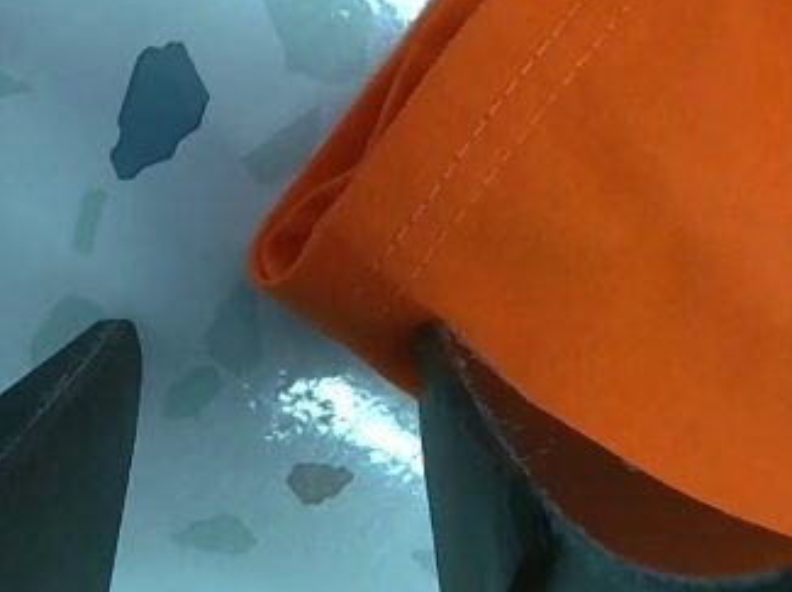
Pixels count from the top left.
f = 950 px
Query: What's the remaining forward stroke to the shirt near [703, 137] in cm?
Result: Approx. 2.7 cm
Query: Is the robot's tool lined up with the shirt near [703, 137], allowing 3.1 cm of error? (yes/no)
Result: No
